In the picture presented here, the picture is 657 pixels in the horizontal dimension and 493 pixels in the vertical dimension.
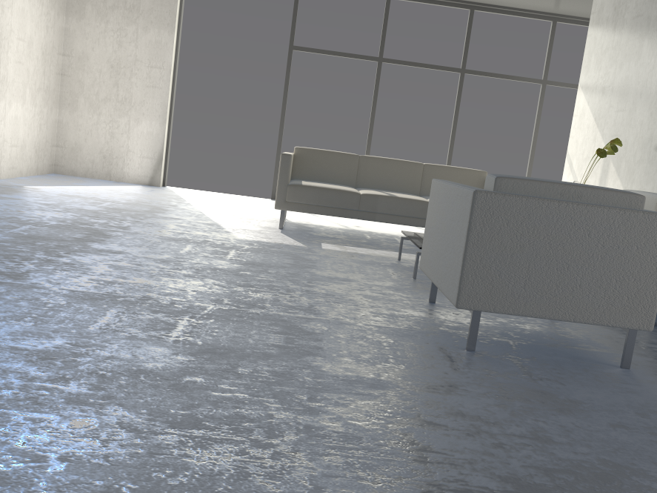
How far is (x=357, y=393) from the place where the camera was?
1.87 meters

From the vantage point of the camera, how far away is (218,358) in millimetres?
2005

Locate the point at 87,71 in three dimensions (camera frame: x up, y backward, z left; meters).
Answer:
(1.93, -7.21, 2.66)

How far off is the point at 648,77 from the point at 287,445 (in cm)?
489

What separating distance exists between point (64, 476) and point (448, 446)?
86 cm

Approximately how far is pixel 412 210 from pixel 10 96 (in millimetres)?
3900

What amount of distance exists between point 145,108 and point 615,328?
5.71m

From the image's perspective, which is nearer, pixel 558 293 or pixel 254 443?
pixel 254 443

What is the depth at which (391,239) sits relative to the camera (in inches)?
214

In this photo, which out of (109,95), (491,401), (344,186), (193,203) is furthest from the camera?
(109,95)

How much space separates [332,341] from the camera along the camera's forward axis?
2337mm

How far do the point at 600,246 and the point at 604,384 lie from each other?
490mm

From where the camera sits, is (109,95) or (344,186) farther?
(109,95)

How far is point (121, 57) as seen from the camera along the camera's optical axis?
23.6 feet

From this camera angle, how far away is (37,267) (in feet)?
9.36

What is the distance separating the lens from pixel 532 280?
94.2 inches

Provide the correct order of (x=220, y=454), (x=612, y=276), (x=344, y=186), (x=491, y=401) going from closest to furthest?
1. (x=220, y=454)
2. (x=491, y=401)
3. (x=612, y=276)
4. (x=344, y=186)

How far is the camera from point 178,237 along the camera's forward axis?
4132 mm

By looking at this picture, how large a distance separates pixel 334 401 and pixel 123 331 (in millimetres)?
789

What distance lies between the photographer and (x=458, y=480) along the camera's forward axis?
1431mm

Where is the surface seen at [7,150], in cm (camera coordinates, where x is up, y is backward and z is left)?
(90, -615, 302)

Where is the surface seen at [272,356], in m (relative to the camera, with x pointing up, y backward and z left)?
(-0.35, -2.08, 0.18)

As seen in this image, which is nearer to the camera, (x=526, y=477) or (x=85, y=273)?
(x=526, y=477)
